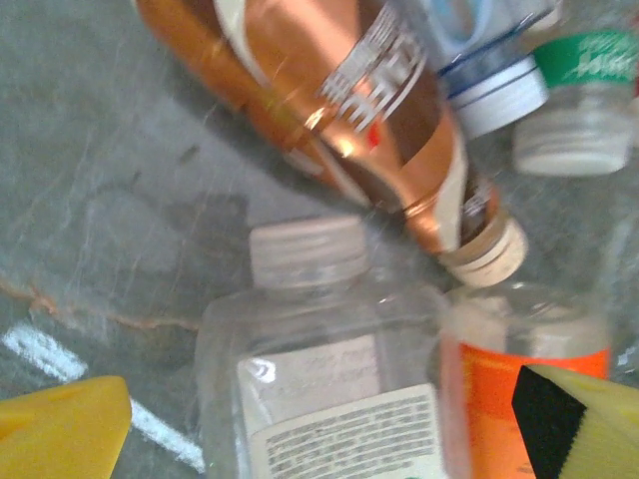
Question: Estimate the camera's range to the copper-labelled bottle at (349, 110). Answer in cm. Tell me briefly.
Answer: About 11.3 cm.

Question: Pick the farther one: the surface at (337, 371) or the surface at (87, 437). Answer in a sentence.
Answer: It's the surface at (337, 371).

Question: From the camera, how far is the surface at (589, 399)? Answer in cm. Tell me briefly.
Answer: Approximately 7.0 cm.

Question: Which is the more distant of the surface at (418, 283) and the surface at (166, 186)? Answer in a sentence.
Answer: That would be the surface at (418, 283).

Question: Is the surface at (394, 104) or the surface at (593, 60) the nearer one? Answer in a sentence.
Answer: The surface at (394, 104) is closer.

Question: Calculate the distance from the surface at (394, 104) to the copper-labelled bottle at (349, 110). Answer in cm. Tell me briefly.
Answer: Somewhere around 1.4 cm.

